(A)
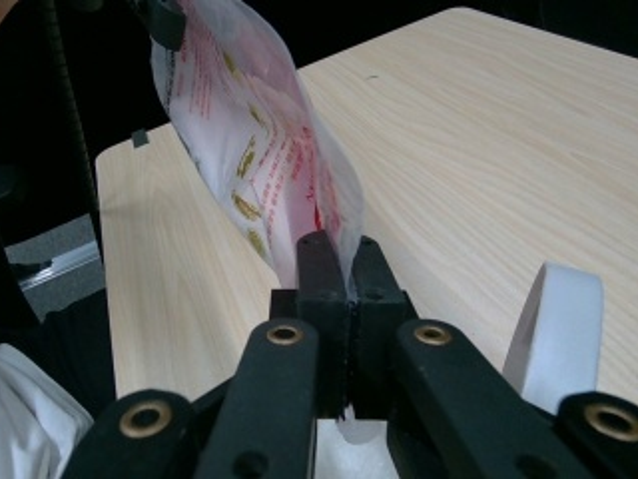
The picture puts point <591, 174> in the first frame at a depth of 371mm.
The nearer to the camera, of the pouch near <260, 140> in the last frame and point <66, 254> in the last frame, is the pouch near <260, 140> in the last frame.
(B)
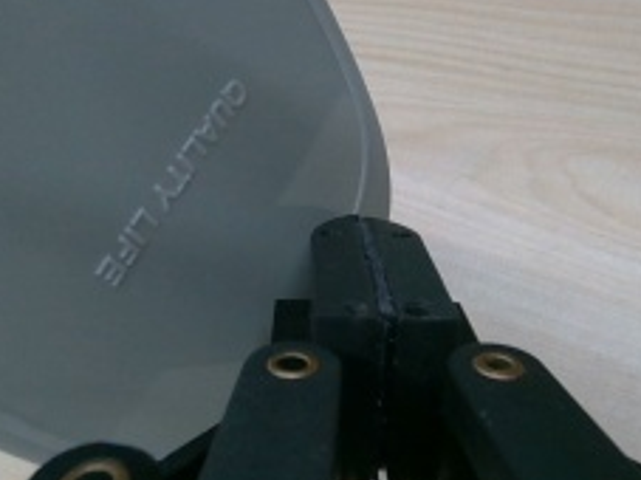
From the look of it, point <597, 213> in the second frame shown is 219mm from the camera.
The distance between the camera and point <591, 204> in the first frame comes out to 348mm.
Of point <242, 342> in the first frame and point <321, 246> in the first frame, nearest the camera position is point <321, 246> in the first frame.
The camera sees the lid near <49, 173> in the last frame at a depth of 76mm.
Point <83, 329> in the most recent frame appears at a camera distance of 87mm.
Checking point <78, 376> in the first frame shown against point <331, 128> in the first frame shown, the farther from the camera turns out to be point <331, 128> in the first frame shown.
